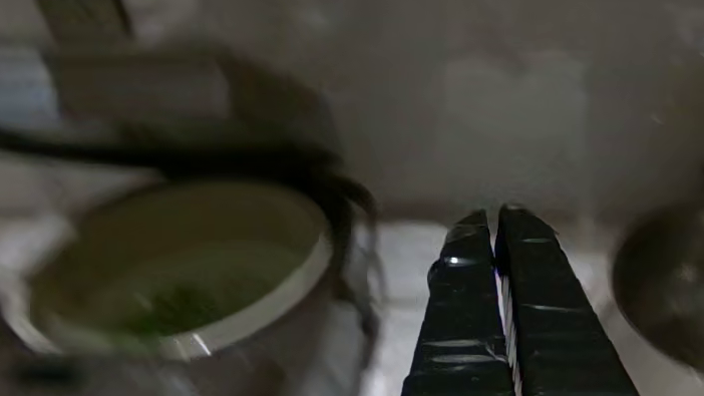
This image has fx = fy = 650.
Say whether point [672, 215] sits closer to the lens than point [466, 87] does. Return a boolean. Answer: True
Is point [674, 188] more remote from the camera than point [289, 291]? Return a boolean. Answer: True
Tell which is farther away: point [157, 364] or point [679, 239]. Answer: Point [679, 239].
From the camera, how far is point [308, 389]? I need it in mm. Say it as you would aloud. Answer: Three hundred ninety-two millimetres.
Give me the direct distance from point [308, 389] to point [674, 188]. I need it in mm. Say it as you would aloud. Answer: Four hundred sixty-seven millimetres.
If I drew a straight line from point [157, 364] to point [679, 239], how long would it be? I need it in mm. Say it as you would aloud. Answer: Four hundred forty-nine millimetres.
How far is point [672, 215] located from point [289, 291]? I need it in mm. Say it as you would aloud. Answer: Three hundred forty-eight millimetres.
